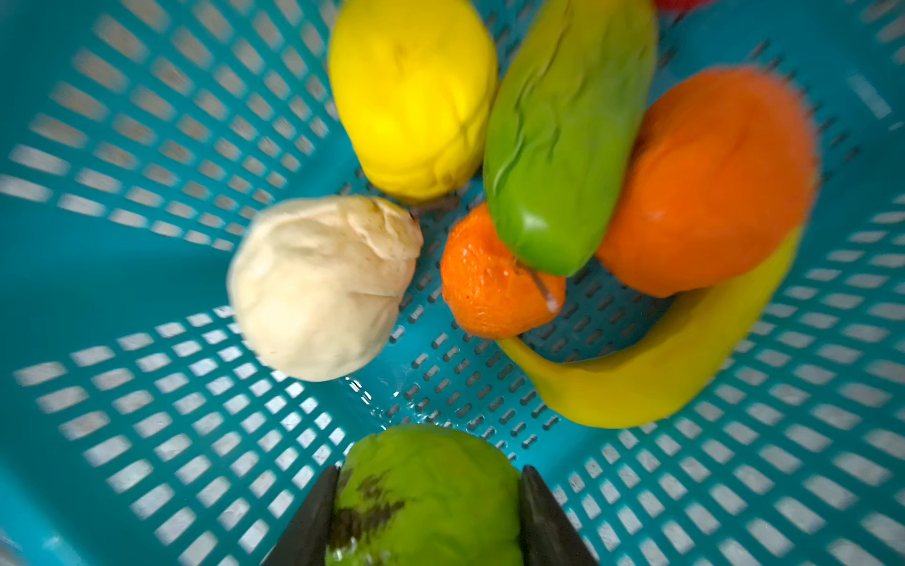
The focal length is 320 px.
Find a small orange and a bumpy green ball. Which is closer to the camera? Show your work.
Small orange: at (495, 299), depth ~ 12.9 cm
Bumpy green ball: at (429, 486), depth ~ 6.7 cm
Compare the depths: 6.7 < 12.9
Closer to the camera: bumpy green ball
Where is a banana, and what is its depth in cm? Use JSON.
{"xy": [623, 390], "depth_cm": 13.5}
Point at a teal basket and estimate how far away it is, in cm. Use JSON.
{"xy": [168, 111], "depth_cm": 11.2}
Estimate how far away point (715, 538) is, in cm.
10.7
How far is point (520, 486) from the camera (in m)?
0.083
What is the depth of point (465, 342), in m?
0.173
